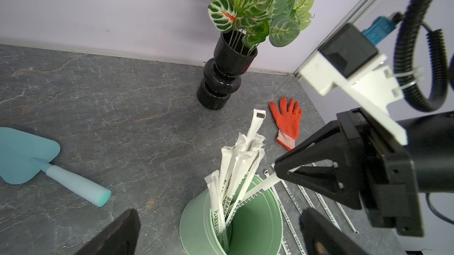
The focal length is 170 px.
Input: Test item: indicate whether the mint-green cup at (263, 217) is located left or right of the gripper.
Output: right
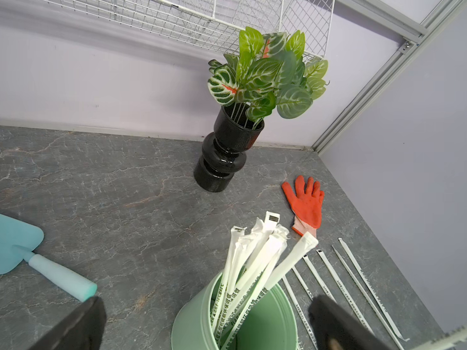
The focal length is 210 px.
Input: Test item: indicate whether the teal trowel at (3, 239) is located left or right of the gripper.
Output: left
